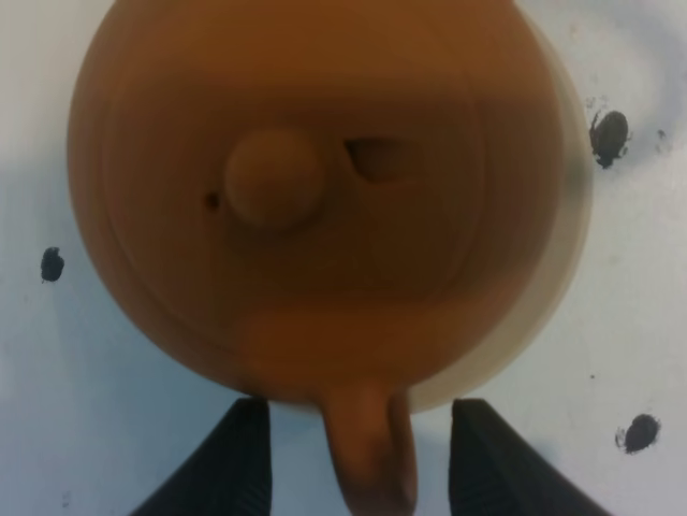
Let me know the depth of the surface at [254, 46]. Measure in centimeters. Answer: Looks like 10.0 centimeters.
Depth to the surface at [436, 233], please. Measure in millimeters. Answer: It's roughly 103 millimeters from the lens.
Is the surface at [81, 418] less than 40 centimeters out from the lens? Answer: Yes.
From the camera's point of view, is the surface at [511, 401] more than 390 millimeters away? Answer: No.
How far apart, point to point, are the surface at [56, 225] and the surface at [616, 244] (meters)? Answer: Straight line: 0.144 meters.
